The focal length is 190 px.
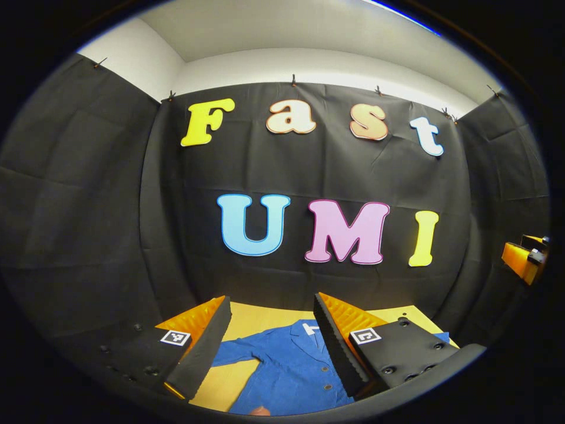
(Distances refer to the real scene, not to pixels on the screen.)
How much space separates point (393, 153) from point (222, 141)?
2.783 ft

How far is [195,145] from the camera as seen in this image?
853mm

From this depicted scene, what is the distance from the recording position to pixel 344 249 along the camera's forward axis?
79.2cm

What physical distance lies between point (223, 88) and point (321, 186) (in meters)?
0.902

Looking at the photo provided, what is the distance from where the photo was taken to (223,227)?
2.781 ft

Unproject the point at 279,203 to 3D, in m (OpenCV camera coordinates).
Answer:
(-0.014, -0.043, 0.831)

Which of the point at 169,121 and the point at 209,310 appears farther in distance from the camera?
the point at 169,121

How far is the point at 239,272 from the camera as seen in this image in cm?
86.6

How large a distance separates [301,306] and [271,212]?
0.560m

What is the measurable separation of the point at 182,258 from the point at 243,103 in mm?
1038

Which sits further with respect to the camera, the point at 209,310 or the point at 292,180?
the point at 292,180

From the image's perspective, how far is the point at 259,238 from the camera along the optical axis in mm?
839

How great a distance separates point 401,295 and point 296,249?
0.661 metres

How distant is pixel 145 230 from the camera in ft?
2.612

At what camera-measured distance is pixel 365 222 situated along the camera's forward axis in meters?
0.779

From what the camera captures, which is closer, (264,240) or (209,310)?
(209,310)

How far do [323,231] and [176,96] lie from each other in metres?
1.298

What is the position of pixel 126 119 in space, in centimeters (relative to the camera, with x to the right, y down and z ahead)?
(-85.0, -60.2, 64.3)

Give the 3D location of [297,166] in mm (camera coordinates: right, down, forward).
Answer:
(69, -231, 827)

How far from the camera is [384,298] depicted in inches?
30.54

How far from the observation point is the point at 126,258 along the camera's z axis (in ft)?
2.218
